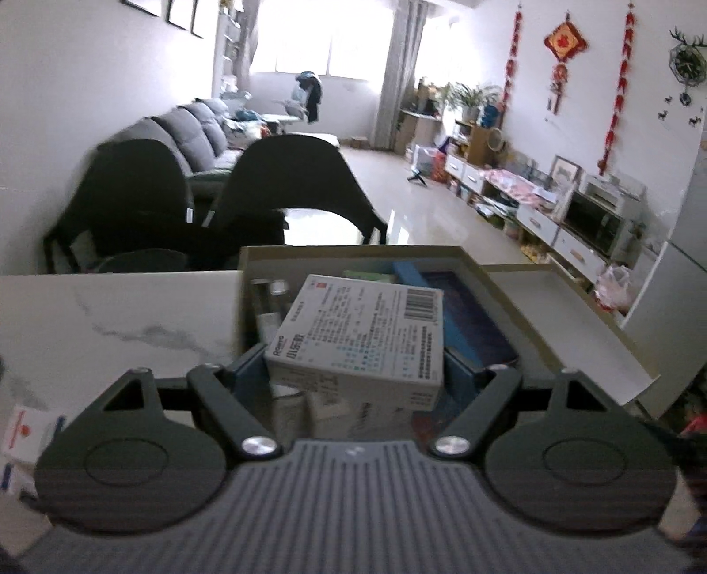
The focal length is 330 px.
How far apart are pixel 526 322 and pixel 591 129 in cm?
246.5

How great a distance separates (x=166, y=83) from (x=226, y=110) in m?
1.156

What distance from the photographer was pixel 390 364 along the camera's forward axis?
0.398 feet

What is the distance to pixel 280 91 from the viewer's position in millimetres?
3715

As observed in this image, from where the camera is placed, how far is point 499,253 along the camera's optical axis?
2283 mm

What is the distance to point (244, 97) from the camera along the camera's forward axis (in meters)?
3.164

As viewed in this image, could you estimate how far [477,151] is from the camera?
9.589 feet

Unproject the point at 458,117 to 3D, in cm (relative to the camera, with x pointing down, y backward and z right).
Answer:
(-170.0, -313.9, 110.4)

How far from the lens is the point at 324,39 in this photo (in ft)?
11.465

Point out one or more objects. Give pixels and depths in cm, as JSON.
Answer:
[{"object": "open cardboard box", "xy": [354, 253], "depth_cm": 33.6}, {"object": "white medicine box", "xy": [363, 336], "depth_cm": 13.3}, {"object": "white marble table", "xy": [124, 318], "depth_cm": 33.3}]

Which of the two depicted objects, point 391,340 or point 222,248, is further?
point 222,248

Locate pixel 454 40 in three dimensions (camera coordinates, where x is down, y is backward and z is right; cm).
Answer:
(-299.9, -328.3, 126.5)

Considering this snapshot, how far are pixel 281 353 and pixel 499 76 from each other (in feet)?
11.746

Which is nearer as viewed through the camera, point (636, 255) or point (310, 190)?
point (310, 190)

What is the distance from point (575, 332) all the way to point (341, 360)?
43.1 cm

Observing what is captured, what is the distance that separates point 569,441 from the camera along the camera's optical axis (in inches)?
2.10

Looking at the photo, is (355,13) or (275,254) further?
(355,13)

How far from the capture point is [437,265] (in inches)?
14.21
